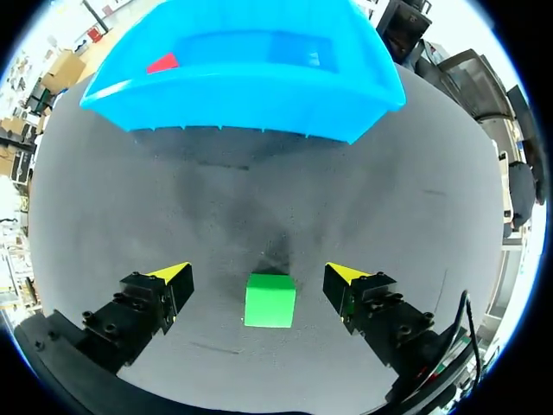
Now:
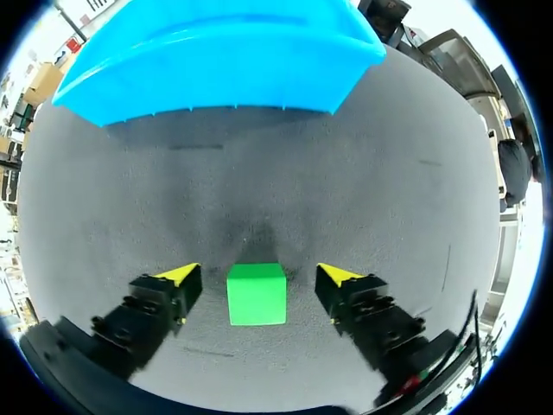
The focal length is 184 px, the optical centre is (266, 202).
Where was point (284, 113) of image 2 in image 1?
[307, 140]
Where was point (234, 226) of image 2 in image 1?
[253, 241]
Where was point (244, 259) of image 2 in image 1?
[259, 270]
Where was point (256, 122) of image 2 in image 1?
[280, 146]
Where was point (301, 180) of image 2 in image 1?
[317, 204]
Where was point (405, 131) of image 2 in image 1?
[417, 161]
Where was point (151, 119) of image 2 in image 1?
[180, 132]
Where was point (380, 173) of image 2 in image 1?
[388, 201]
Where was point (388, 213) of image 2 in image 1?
[391, 239]
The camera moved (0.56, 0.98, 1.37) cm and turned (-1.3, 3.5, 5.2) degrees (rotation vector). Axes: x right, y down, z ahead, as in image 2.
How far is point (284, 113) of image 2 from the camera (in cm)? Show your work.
Match in image 1: (307, 140)
Lens distortion: too large to triangulate
Depth by eye ≈ 11.7 cm
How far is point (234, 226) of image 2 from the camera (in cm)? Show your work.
Match in image 1: (253, 241)
Lens distortion: small
Without the rotation = (253, 241) rotated by (1.3, -3.5, -5.2) degrees = (245, 238)
Shift in y = 238 - 226 = 12 px
Pixels from centre = 238 - 202 = 36 px
Depth = (focal length * move down - pixels from centre * move ahead) / shift = (184 * 0.98 - 36 * 1.37) / 12 = (180.32 - 49.32) / 12 = 131 / 12 = 10.9 cm
